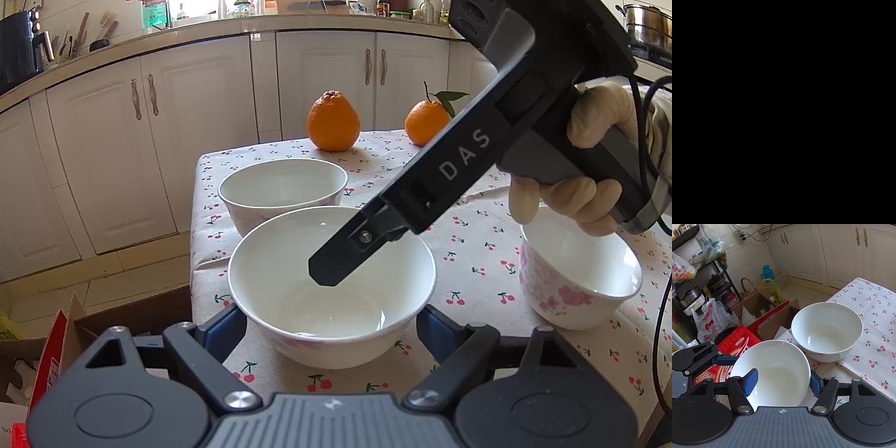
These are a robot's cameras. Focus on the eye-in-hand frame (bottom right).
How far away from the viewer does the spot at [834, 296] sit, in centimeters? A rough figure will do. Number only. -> 31
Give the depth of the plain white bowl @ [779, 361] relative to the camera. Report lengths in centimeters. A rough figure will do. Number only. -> 18
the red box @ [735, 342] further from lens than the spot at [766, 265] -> No.
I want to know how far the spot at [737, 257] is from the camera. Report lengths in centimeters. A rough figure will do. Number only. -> 127
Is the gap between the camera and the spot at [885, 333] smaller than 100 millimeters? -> No.
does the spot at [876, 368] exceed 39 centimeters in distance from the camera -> No.
